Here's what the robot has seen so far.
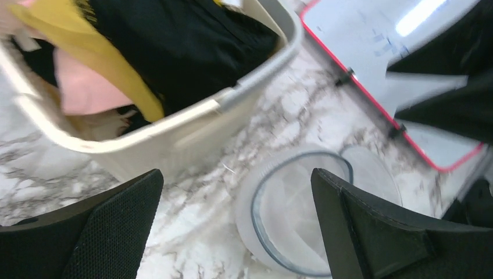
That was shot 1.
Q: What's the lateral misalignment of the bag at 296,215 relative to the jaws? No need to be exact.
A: right 8 centimetres
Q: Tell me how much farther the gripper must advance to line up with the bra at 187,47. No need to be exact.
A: roughly 12 centimetres
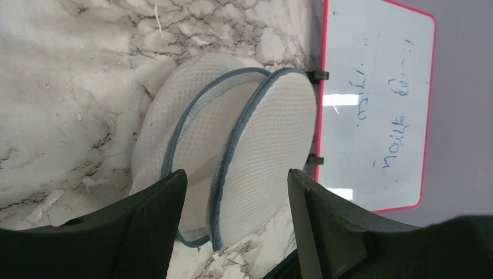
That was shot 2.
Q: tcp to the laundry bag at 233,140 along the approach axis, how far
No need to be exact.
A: roughly 2 centimetres
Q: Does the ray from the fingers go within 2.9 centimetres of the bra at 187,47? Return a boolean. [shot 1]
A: false
